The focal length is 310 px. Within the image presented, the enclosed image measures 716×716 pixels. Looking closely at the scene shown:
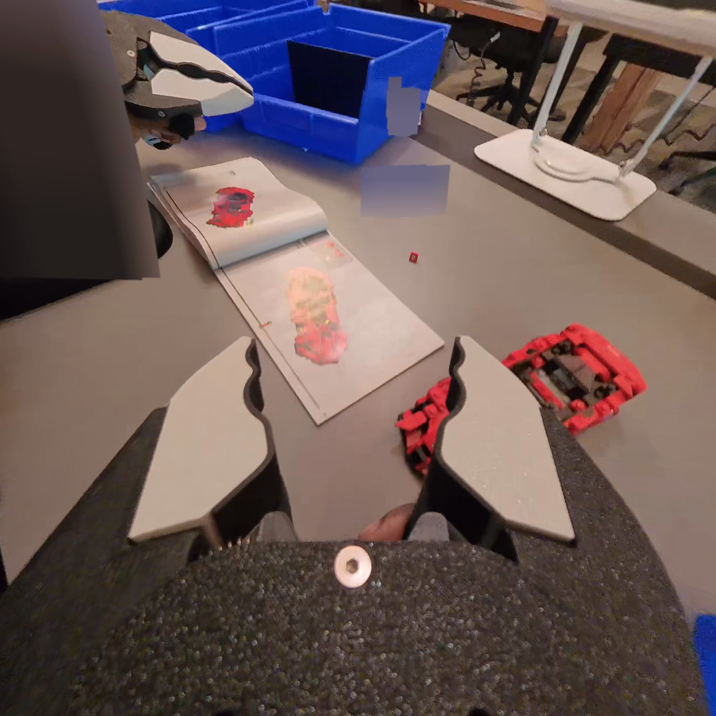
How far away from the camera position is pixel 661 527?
18.9 cm

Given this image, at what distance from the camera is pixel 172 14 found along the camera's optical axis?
1.603 ft

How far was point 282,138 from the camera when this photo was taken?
42.0 centimetres

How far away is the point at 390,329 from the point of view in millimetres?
262

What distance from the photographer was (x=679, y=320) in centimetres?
29.0

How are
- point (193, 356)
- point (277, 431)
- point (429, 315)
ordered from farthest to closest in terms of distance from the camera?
point (429, 315) > point (193, 356) > point (277, 431)

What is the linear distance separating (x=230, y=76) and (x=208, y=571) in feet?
1.38

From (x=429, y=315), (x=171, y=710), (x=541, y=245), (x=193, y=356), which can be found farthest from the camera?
(x=541, y=245)

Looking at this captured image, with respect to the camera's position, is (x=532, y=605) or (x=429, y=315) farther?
(x=429, y=315)

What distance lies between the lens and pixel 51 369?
0.22 meters

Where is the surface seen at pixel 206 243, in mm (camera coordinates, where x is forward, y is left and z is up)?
(273, 135, 104)

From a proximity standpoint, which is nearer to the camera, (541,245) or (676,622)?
(676,622)

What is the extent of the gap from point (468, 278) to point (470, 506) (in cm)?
27.8

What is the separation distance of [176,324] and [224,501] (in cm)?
23.1

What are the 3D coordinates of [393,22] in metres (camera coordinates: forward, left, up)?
(0.482, -0.057, 0.535)

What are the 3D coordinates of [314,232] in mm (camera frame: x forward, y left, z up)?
(323, 46, 133)

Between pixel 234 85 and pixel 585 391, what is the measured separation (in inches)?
16.50

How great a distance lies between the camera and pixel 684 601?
16.9 cm

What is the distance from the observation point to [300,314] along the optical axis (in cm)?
26.5

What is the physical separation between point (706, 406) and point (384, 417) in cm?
25.6

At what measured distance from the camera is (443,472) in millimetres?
71

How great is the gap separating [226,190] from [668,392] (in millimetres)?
474

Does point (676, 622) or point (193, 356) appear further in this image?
point (193, 356)
